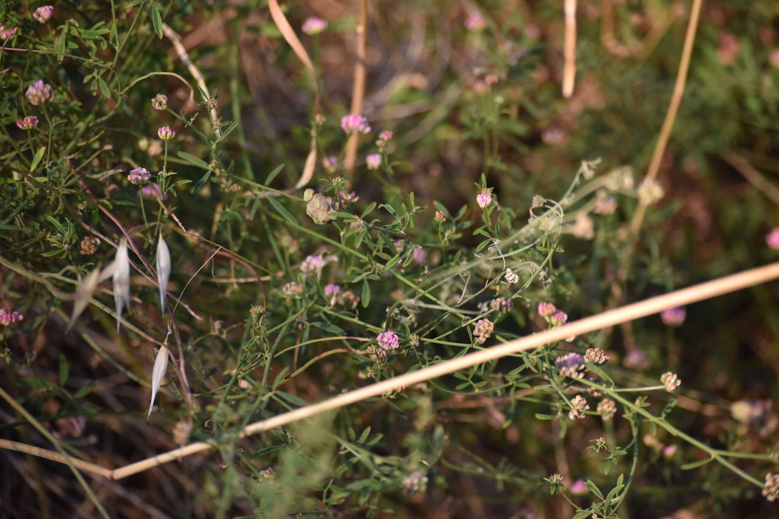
Checking: how far is the papery seed husk at 121,281 from my camera right now? Round it. -> 7 inches.
What's the distance from my viewpoint to pixel 306,297? Round it. -> Close to 8 inches.
depth from camera for the wild oat spikelet at 163,269
Round it. -> About 7 inches from the camera.
pixel 10,203 or pixel 150,154 nearer to camera -> Pretty sure it's pixel 10,203.
How far would I have to move to get from pixel 306,297 to pixel 581,375 in a straight line? Round it. -> Around 3 inches.
Find the depth of pixel 581,375. Round it. -> Around 8 inches.
What's the straight distance from pixel 10,203 over to the papery seed husk at 121,281? Round it. -> Estimated: 2 inches.
